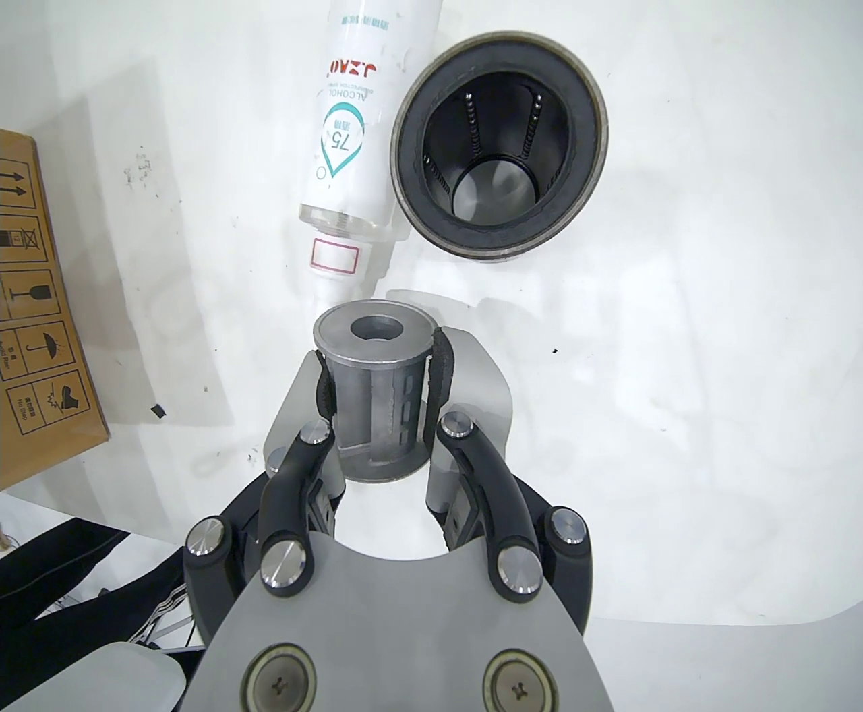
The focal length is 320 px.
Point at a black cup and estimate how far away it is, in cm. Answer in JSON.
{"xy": [498, 145], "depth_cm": 11.4}
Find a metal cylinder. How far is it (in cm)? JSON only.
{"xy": [375, 404], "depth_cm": 11.2}
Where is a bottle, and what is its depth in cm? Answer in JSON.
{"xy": [361, 134], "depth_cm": 11.1}
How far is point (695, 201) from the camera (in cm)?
11.7
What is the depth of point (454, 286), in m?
0.151
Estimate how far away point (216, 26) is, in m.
0.150
